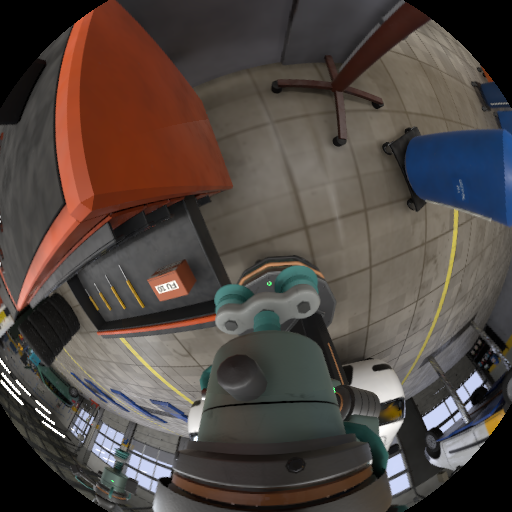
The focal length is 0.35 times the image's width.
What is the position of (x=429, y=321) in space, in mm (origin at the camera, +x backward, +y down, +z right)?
(-1307, 790, 2093)

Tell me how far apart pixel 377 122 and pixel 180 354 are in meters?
2.37

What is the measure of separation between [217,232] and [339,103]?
96.8 cm

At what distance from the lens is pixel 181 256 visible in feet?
1.48

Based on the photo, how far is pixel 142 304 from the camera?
1.675 feet

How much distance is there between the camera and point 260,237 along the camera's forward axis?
3.184 feet

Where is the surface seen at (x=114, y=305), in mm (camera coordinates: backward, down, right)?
(-534, 198, -565)

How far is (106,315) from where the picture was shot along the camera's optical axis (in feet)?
1.84

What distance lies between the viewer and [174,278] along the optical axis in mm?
396

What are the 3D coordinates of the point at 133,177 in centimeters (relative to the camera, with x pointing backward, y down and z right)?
(-12.2, -7.0, -11.0)

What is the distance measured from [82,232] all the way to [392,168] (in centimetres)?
132.5

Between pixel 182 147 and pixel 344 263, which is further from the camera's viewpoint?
pixel 344 263

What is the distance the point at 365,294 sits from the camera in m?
1.12

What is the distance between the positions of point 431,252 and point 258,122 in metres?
1.63

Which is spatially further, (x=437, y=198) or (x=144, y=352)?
(x=144, y=352)

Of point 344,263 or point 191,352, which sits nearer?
point 344,263

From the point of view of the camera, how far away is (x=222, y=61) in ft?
1.57

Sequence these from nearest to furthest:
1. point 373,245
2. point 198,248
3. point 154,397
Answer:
point 198,248, point 373,245, point 154,397

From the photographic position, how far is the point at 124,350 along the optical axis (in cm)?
148.0

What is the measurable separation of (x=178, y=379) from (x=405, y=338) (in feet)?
8.85

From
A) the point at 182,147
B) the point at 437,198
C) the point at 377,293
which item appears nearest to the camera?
the point at 182,147

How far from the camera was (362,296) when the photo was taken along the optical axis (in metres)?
1.12

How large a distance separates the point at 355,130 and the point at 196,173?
96.9 centimetres
